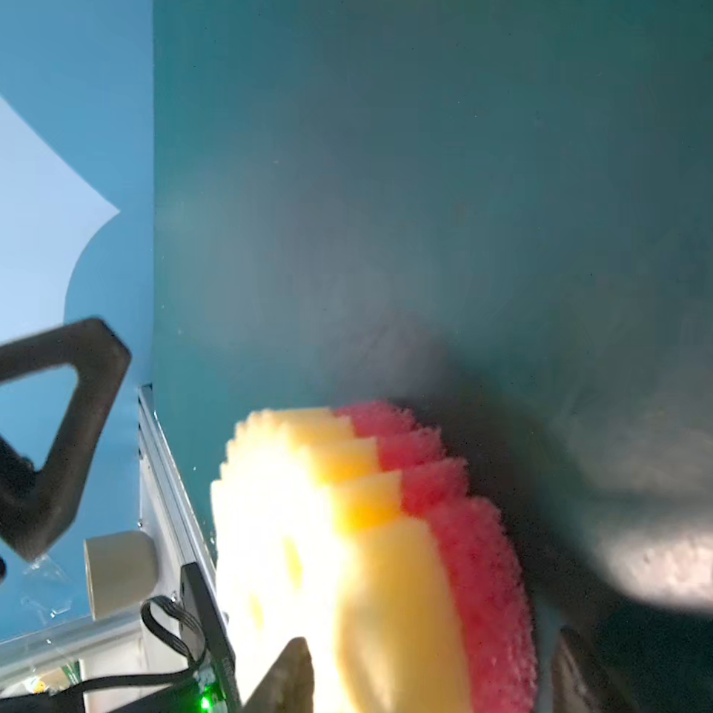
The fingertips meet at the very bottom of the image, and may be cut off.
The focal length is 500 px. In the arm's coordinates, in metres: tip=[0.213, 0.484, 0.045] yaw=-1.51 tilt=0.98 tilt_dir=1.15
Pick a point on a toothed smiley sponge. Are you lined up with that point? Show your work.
Toothed smiley sponge: pixel (366, 560)
Spot straight below the gripper: (416, 656)
Error right in the image: about -0.004 m
Error up in the image: about 0.018 m
Image right, in the arm's axes = (cos(yaw), sin(yaw)) = (cos(-1.51), sin(-1.51)) = (0.061, -0.998)
Image up, in the arm's axes = (-sin(yaw), cos(yaw)) = (0.998, 0.061)
Move = error right * image right + error up * image up = -0.004 * (0.061, -0.998) + 0.018 * (0.998, 0.061) = (0.018, 0.005) m
Target = tip + move = (0.213, 0.484) + (0.018, 0.005) = (0.231, 0.489) m
Length of the move = sqrt(0.018^2 + 0.005^2) = 0.019 m
Lined up (within 0.02 m)? 0.019 < 0.02, so yes
